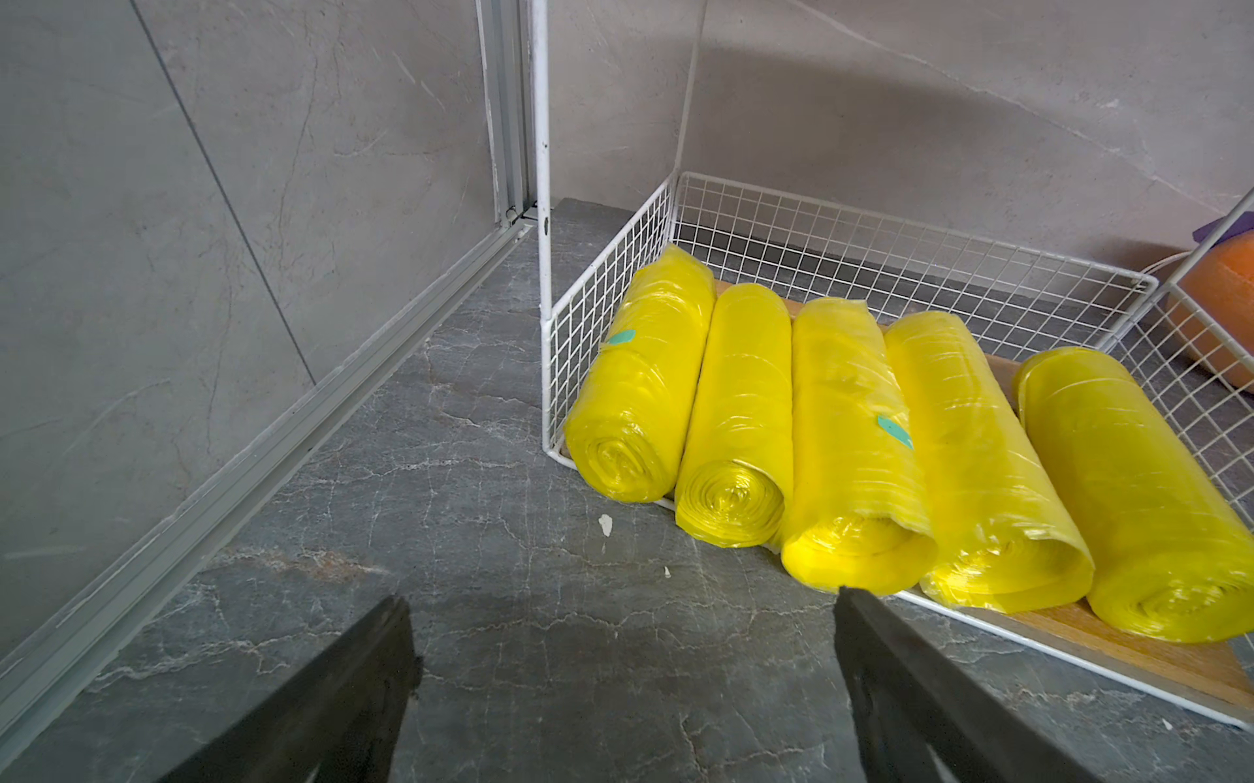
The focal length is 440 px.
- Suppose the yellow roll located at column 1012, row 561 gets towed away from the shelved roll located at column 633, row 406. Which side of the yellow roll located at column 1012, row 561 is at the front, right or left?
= right
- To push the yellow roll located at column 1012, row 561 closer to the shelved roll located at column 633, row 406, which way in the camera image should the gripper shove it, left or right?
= left
